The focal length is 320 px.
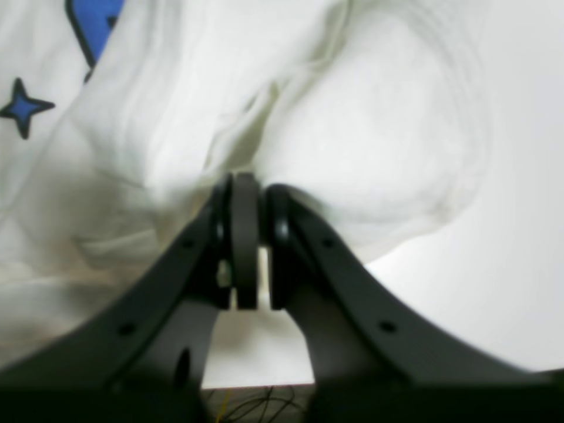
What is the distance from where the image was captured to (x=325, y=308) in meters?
0.071

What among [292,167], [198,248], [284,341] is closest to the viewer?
[198,248]

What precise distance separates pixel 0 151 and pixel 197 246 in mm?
125

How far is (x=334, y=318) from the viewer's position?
0.067 meters

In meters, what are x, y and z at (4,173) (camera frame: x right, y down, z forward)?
(-0.124, -0.017, 0.134)

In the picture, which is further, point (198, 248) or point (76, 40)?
point (76, 40)

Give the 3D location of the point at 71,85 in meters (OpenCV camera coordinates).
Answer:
(-0.096, -0.057, 0.139)

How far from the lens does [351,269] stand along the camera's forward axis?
0.074 metres

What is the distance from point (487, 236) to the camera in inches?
6.55

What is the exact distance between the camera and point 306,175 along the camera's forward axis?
0.370ft

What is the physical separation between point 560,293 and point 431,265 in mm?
70

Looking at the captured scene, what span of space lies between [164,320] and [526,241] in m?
0.181

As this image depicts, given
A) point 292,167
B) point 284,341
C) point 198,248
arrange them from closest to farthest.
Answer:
point 198,248, point 292,167, point 284,341

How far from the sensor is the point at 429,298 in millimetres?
163

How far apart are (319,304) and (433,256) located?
0.110 m

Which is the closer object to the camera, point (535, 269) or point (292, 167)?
point (292, 167)

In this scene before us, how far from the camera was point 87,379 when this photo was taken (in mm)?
45

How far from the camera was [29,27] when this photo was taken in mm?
137

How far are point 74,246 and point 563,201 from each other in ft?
0.755

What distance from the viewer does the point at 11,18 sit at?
136mm

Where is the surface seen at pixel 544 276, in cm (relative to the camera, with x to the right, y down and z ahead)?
(13.2, 3.3, 17.1)

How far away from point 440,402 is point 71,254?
13.3cm

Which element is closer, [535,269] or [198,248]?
[198,248]
